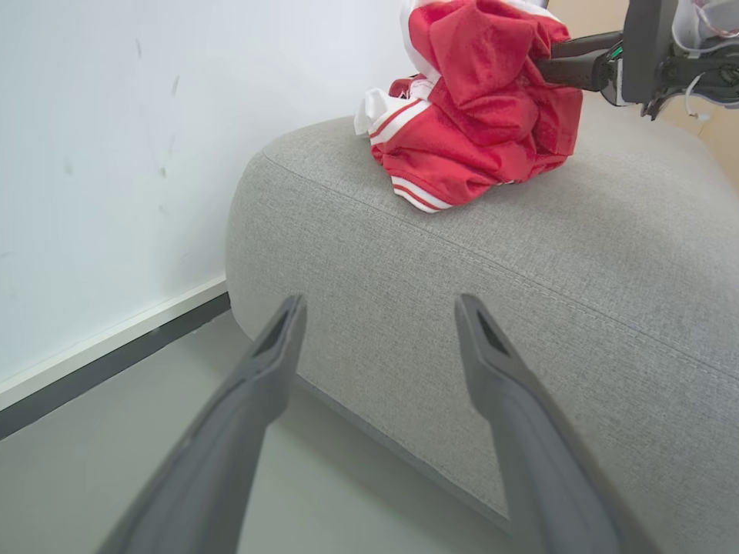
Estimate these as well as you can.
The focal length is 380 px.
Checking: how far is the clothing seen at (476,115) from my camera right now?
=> 29.0 cm
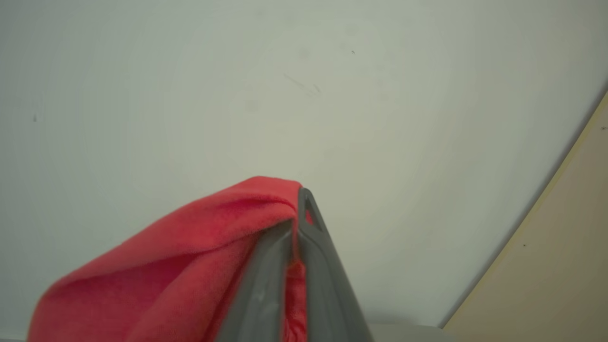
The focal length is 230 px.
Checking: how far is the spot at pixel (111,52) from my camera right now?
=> 36.1 cm
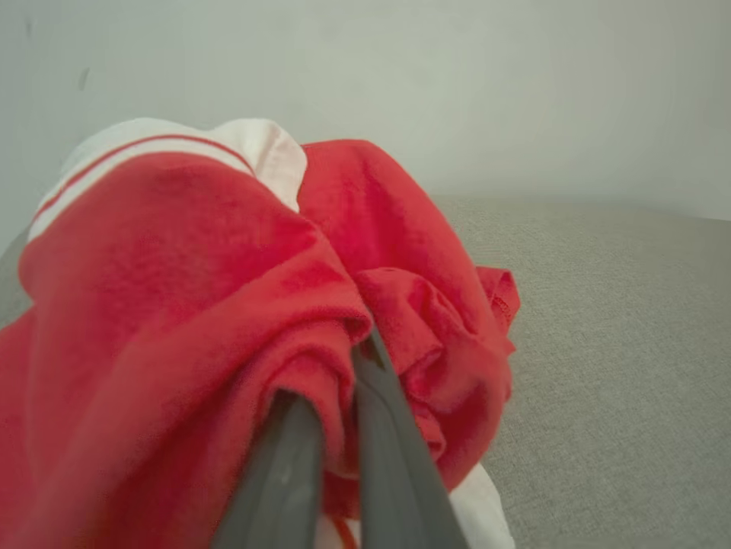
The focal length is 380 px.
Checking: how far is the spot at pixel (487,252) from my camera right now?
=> 22.2 cm
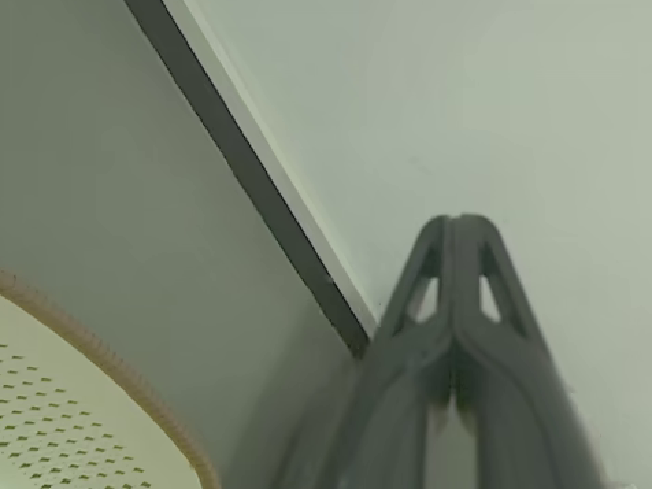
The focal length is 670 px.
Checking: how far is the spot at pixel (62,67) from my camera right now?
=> 65.3 cm
